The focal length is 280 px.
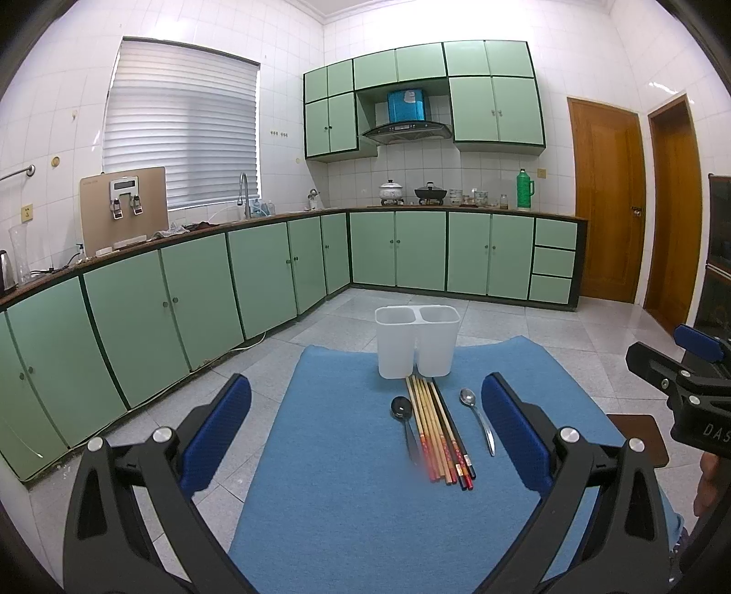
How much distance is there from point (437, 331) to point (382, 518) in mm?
313

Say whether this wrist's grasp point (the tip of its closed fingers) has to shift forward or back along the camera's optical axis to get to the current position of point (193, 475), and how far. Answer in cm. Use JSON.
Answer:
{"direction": "back", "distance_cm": 7.2}

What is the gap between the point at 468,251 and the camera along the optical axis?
2175 mm

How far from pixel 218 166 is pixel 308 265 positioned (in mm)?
1101

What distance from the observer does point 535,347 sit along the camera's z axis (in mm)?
585

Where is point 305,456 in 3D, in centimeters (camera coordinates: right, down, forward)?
(-8.6, 22.4, 34.9)

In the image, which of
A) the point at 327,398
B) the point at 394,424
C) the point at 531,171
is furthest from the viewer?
the point at 531,171

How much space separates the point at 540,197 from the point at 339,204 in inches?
86.62

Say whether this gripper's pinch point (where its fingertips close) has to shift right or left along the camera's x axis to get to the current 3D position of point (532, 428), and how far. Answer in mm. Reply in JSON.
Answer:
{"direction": "right", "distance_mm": 52}

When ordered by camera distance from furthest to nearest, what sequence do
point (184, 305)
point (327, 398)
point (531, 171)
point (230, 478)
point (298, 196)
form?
1. point (298, 196)
2. point (531, 171)
3. point (184, 305)
4. point (230, 478)
5. point (327, 398)

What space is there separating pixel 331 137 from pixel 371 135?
17.44 inches

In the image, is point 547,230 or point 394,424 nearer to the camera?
point 394,424

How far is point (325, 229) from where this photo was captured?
2.273 metres

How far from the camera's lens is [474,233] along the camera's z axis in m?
2.103

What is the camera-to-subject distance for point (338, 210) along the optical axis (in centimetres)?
245.4

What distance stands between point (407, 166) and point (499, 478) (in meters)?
2.889

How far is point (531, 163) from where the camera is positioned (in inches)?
82.57

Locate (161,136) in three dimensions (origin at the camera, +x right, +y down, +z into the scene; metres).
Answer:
(-1.393, -1.101, 1.272)

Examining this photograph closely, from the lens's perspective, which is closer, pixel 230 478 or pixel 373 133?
pixel 230 478

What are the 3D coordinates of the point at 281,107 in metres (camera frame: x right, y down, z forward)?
(-0.833, -1.888, 2.194)

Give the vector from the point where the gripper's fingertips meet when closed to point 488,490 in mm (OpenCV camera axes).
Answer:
(153, 206, 137)

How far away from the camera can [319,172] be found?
2.913m

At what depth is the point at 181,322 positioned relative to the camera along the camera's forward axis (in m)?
1.208

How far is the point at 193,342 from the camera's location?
128.8cm

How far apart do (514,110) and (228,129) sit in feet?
7.616

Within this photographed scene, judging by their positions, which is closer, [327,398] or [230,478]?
[327,398]

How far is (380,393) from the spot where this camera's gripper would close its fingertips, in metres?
0.380
